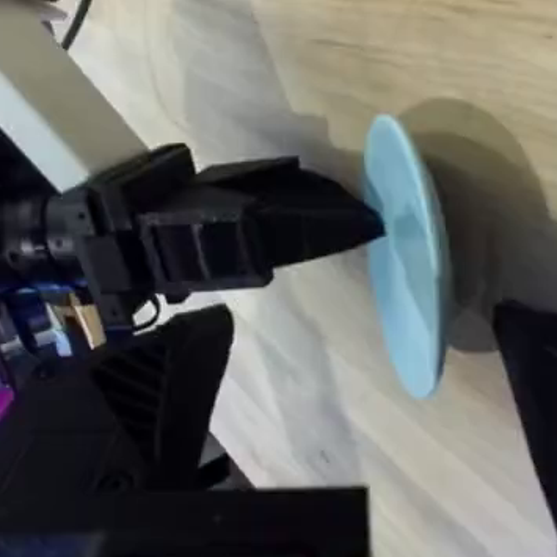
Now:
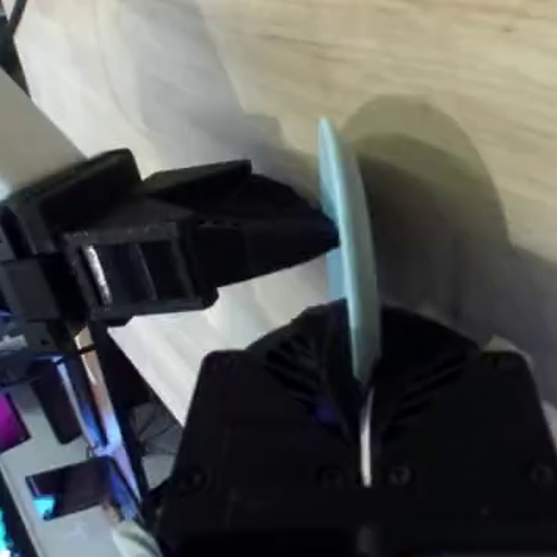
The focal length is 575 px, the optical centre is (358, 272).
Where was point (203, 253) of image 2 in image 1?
[263, 236]
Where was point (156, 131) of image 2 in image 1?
[201, 130]
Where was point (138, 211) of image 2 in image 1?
[201, 197]
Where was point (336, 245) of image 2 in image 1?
[383, 233]
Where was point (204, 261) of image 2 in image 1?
[264, 243]
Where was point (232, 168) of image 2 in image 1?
[282, 163]
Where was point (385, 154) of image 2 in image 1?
[432, 149]
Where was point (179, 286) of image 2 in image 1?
[241, 265]
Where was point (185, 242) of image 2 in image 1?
[248, 225]
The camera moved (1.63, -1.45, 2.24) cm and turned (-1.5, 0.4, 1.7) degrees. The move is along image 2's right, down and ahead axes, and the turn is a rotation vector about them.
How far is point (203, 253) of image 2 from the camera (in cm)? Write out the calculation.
Match in image 1: (263, 236)
Lens distortion: small
With the camera's turn undone = (263, 236) rotated by (1.5, -0.4, -1.7) degrees = (257, 224)
Parallax in x = 257 − 203 = 54 px
Pixels from centre = 257 − 358 = -101 px
Depth = (focal length × move right − pixels from centre × move ahead) ÷ parallax = (575 × 1.63 − (-101) × 2.24) ÷ 54 = (937.25 − (-226.24)) ÷ 54 = 1163.49 ÷ 54 = 21.5 cm
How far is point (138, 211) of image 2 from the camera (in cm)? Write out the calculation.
Match in image 1: (201, 197)
Lens distortion: small
With the camera's turn undone = (201, 197) rotated by (1.5, -0.4, -1.7) degrees = (194, 186)
Parallax in x = 194 − 138 = 56 px
Pixels from centre = 194 − 358 = -164 px
Depth = (focal length × move right − pixels from centre × move ahead) ÷ parallax = (575 × 1.63 − (-164) × 2.24) ÷ 56 = (937.25 − (-367.36)) ÷ 56 = 1304.61 ÷ 56 = 23.3 cm
